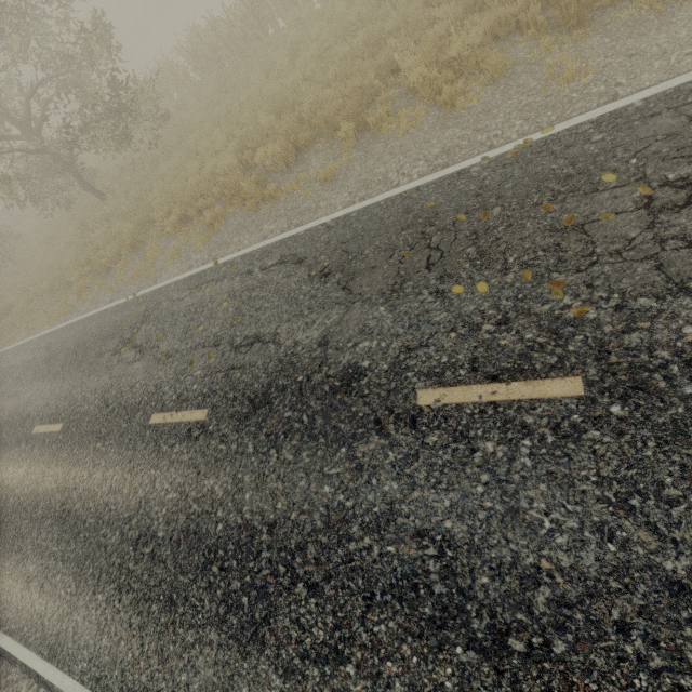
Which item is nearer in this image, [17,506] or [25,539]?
[25,539]

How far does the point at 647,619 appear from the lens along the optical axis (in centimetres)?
229

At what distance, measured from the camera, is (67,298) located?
41.9 ft

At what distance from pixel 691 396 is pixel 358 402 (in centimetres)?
291

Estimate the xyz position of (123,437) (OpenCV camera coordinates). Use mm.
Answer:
(-4114, 1692, 6406)

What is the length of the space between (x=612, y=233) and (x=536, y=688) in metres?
3.94

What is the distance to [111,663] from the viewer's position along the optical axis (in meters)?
4.44

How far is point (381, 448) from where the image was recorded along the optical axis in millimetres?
3738

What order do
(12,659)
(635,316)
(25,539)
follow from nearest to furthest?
(635,316) < (12,659) < (25,539)

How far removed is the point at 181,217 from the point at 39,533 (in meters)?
8.34

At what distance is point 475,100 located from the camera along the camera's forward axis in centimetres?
579

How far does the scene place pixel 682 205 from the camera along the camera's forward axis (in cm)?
328

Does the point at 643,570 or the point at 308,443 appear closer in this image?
the point at 643,570

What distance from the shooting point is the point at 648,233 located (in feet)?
10.9

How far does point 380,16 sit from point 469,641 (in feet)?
41.8

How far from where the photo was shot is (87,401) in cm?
782

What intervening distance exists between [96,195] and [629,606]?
67.2 ft

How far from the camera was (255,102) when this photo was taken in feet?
34.9

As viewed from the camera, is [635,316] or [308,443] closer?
[635,316]

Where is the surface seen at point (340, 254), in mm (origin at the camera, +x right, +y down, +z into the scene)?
(-97, -1484, 5621)

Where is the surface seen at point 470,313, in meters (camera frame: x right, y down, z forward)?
(1.41, -0.37, 3.90)

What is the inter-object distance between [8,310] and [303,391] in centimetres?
2015

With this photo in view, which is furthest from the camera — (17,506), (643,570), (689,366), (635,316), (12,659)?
(17,506)
